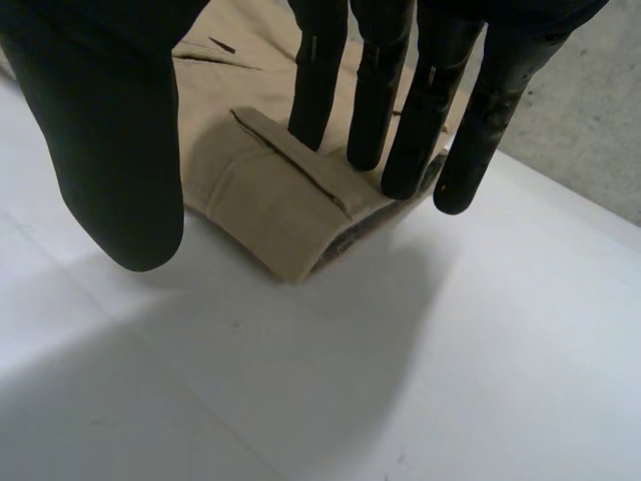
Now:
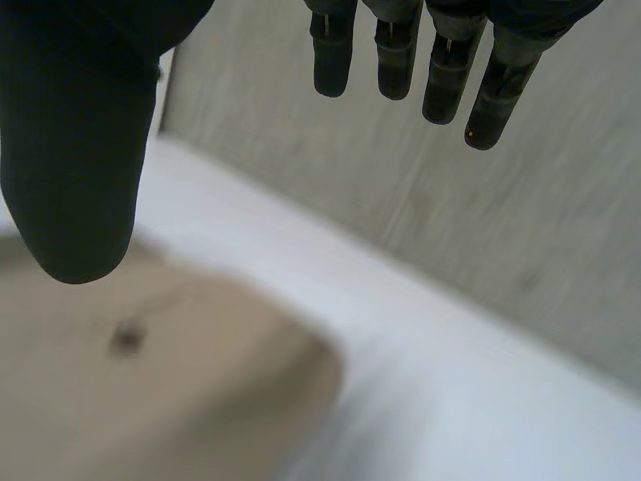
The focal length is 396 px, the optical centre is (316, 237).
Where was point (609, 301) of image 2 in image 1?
[608, 113]
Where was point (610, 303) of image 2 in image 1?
[609, 115]
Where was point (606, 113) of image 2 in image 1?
out of view
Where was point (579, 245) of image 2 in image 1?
[588, 51]
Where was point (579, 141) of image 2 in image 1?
out of view
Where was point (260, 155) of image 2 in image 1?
out of view
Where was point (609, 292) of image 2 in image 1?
[610, 102]
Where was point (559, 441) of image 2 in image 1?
[546, 214]
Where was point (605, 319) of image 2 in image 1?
[600, 133]
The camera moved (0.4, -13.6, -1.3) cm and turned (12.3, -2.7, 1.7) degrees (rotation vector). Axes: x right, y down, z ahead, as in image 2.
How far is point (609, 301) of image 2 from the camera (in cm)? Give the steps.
Same point in image 1: (608, 113)
Lens distortion: small
Corrected for the turn = (608, 113) rotated by (-12.3, 2.7, -1.7) degrees = (621, 190)
Shift in y = 190 - 301 = -111 px
Pixels from centre = 190 - 237 = -47 px
Depth = (focal length × move down - pixels from centre × move ahead) / shift = (396 × (-13.6) - (-47) × (-1.3)) / (-111) = (-5385.6 - 61.1) / (-111) = -5446.7 / (-111) = 49.1 cm
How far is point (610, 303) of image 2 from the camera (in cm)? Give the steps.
Same point in image 1: (609, 115)
Lens distortion: small
Corrected for the turn = (609, 115) rotated by (-12.3, 2.7, -1.7) degrees = (622, 192)
Shift in y = 192 - 303 = -111 px
Pixels from centre = 192 - 237 = -45 px
Depth = (focal length × move down - pixels from centre × move ahead) / shift = (396 × (-13.6) - (-45) × (-1.3)) / (-111) = (-5385.6 - 58.5) / (-111) = -5444.1 / (-111) = 49.0 cm
